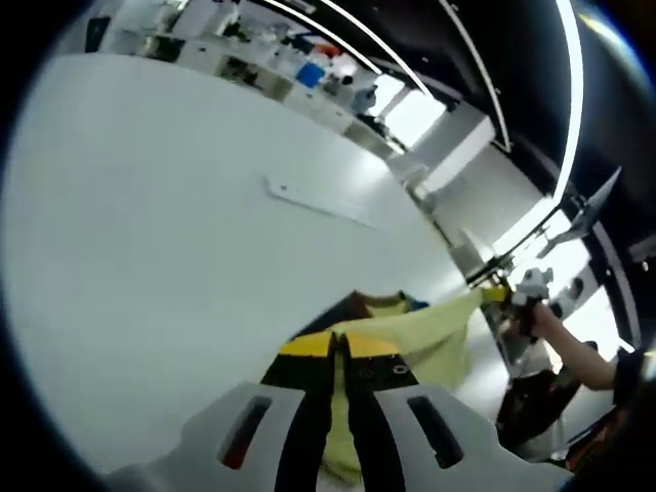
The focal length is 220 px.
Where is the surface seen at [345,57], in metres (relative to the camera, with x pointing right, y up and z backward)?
(0.254, 5.009, -4.384)

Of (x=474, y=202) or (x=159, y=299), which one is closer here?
(x=159, y=299)

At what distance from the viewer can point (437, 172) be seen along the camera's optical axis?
3728 millimetres

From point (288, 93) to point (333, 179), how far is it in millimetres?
1778

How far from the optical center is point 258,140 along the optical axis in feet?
1.28

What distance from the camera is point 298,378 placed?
0.07 m

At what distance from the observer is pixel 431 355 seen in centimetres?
28.0

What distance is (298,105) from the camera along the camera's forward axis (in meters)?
1.81

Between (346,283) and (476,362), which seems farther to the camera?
(476,362)

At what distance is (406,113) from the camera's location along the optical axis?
4627mm

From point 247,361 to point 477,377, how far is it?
0.48m

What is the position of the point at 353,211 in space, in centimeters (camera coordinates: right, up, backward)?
(3.4, 6.1, -44.2)

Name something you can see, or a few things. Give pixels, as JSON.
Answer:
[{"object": "yellow garment", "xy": [431, 333]}]

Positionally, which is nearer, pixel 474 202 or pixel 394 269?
pixel 394 269

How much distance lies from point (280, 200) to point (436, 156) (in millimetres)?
4219

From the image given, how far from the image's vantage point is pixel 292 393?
0.06m

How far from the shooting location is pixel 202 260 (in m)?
0.17

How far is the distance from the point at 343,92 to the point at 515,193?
12.542ft
